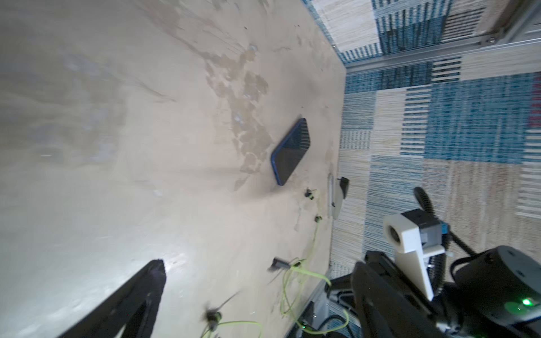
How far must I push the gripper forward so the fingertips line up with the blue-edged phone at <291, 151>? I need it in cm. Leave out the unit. 28.3
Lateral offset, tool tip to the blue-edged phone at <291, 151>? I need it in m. right 0.059
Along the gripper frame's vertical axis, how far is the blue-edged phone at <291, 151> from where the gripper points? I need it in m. down 0.062
